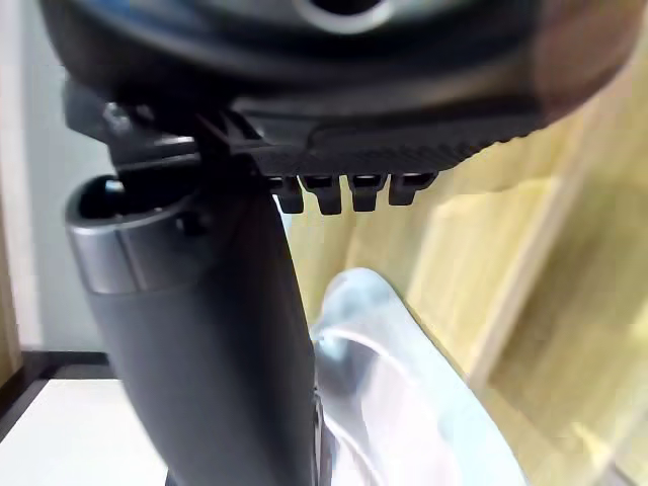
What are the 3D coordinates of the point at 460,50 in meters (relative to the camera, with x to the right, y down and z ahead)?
(0.018, -0.027, 0.042)

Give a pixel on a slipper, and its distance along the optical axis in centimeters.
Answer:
(405, 396), 13.6 centimeters

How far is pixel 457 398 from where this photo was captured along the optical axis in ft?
0.39

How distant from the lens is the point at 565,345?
11.2 cm

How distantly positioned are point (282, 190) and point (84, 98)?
58 mm

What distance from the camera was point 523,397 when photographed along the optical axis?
4.84 inches

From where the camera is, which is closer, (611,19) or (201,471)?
(611,19)

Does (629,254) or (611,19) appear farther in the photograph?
(629,254)

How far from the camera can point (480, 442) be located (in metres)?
0.11

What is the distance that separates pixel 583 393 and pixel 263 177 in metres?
0.13

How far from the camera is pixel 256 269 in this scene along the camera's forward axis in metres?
0.06

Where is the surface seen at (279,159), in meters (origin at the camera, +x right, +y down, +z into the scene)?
(-0.010, -0.019, 0.065)

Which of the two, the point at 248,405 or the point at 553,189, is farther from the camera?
the point at 553,189

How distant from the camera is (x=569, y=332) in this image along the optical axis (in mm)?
111

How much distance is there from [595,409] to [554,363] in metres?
0.02

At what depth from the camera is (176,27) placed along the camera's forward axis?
0.04 meters

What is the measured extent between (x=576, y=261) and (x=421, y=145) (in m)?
0.09

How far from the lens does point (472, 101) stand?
0.05 meters
